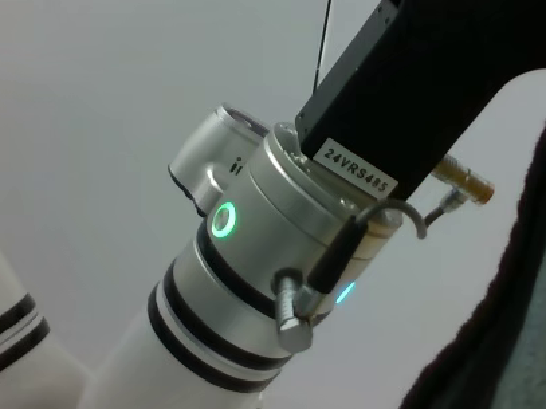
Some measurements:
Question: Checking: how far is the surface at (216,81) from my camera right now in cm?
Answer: about 70.2 cm

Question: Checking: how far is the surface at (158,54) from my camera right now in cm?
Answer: about 69.9 cm

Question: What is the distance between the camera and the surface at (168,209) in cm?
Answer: about 70.0 cm

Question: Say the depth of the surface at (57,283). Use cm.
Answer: about 69.5 cm

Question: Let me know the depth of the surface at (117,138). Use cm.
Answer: about 69.7 cm

